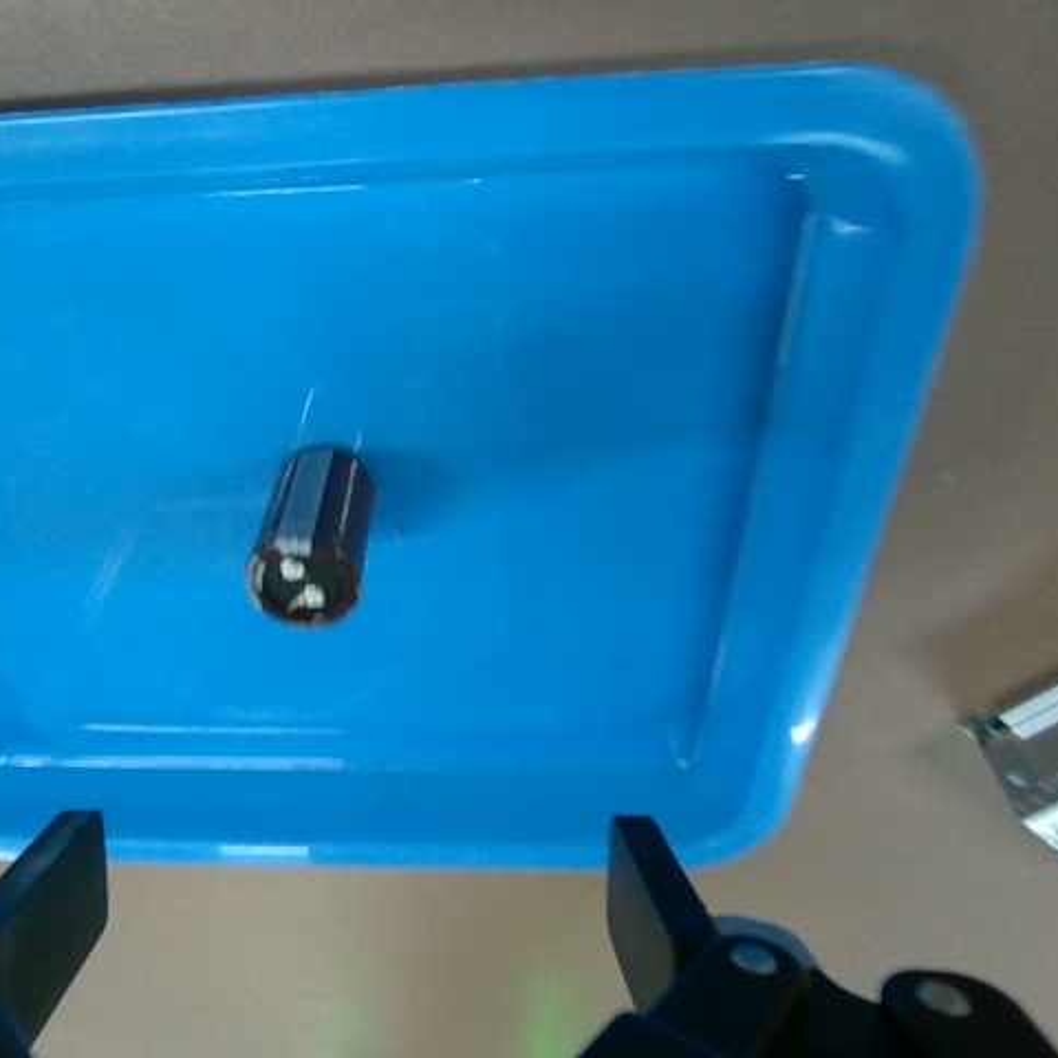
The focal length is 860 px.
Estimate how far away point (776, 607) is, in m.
0.256
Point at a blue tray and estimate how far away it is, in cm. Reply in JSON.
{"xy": [845, 441], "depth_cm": 21.4}
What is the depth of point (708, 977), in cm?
10.1
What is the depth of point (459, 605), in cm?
28.2
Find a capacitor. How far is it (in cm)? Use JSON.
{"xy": [311, 536], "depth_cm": 21.2}
